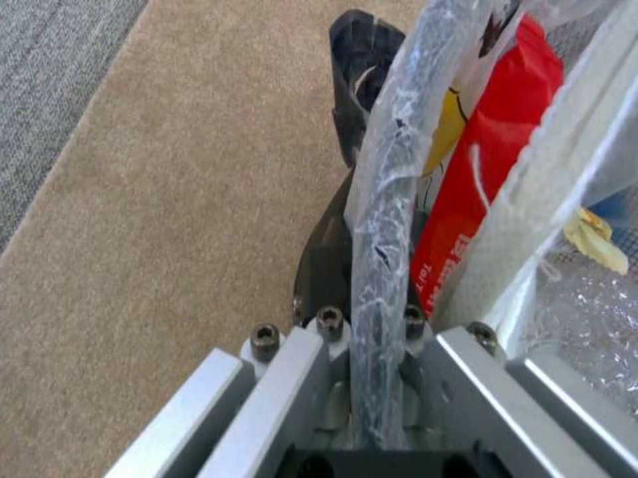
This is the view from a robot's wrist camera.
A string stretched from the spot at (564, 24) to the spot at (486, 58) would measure 0.04 m.
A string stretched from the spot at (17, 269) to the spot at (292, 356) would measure 0.40 m.
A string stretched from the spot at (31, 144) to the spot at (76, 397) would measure 0.26 m.
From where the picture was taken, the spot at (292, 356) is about 0.08 m away.
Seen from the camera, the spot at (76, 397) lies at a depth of 0.32 m.
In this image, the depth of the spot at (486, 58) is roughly 0.14 m.
